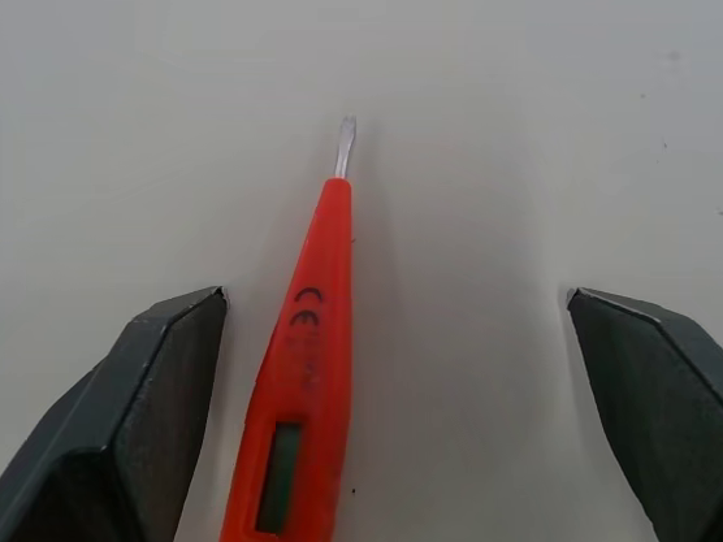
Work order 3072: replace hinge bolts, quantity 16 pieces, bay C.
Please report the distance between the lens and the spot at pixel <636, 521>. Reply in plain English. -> Roughly 3.4 inches from the viewpoint.
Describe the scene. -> A red, tapered tool with a thin metal flat tip lies on a plain pale surface, with dark markings and a small dark window on its body. Two dark gripper fingers reach in from the lower left and right, on either side of it.
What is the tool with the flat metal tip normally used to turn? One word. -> Screws
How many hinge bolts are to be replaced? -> 16 pieces
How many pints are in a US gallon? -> 8 pints
